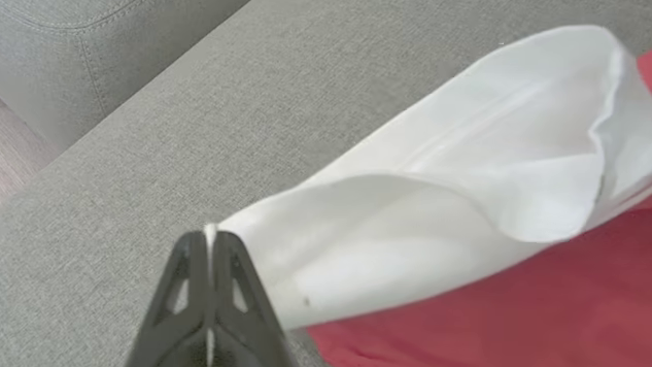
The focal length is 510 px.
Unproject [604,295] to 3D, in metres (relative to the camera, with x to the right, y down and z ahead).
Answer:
(0.100, 0.041, 0.207)

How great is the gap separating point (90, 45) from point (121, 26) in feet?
0.109

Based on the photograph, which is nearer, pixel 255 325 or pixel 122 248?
pixel 255 325

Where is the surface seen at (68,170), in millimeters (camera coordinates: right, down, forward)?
(-166, -9, 302)

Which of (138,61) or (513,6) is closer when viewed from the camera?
(513,6)

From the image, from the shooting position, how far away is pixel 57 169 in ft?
1.017

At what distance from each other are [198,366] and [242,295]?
16 millimetres

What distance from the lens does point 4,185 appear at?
2.302ft

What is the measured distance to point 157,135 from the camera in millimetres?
302

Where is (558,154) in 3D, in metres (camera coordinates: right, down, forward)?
(0.049, -0.006, 0.122)

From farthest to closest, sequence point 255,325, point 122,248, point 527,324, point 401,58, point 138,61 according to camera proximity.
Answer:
point 138,61 → point 401,58 → point 122,248 → point 527,324 → point 255,325

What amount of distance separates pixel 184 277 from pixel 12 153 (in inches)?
32.04

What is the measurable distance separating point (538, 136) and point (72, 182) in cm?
26.4

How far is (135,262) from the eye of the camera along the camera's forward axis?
0.810 ft

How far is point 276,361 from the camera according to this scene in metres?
0.072

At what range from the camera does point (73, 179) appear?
29.3cm

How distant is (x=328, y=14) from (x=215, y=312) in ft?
0.980

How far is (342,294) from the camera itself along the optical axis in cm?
10.7

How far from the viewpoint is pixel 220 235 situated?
9.5 cm

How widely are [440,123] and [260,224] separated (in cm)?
4.9

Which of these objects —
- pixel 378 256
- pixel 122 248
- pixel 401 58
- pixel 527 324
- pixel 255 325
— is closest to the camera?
pixel 255 325

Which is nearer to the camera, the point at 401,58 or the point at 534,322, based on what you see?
the point at 534,322

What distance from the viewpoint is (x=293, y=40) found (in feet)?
1.098
